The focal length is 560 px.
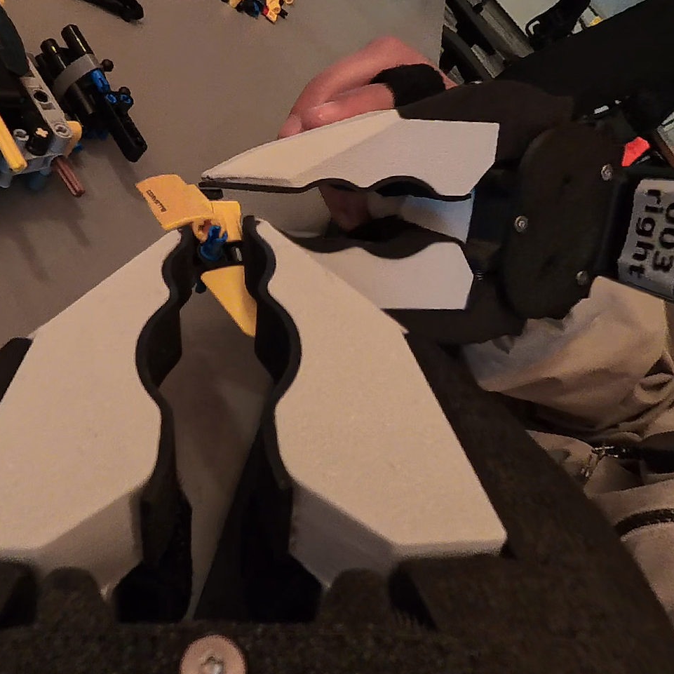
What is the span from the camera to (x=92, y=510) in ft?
0.213

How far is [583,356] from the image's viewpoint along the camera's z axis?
0.336 metres

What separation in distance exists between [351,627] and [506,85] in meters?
0.186

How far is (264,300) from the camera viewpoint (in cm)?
10.3

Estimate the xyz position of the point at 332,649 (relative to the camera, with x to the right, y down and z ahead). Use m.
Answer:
(-0.001, 0.028, 0.055)

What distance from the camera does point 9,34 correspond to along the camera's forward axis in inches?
6.25

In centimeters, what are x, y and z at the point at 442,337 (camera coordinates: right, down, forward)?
(3.5, -0.1, 21.7)

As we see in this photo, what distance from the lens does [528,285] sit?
225 mm

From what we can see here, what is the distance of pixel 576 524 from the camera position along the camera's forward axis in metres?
0.076

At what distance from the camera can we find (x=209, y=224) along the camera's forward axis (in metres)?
0.143

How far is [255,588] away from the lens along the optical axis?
0.573 ft

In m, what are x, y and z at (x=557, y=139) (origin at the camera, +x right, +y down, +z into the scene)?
(0.073, -0.070, 0.209)

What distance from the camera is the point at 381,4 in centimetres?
69.3
